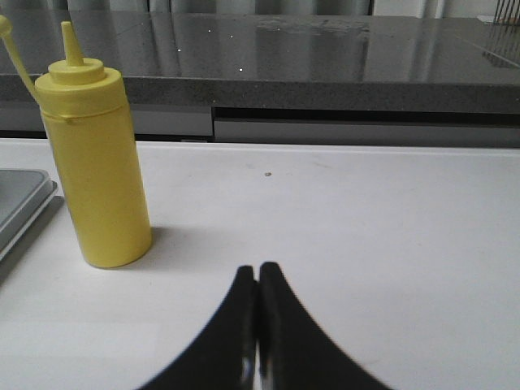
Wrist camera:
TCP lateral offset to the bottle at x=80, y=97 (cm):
left 13
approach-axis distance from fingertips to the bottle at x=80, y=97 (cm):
18
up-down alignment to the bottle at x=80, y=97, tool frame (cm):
up 3
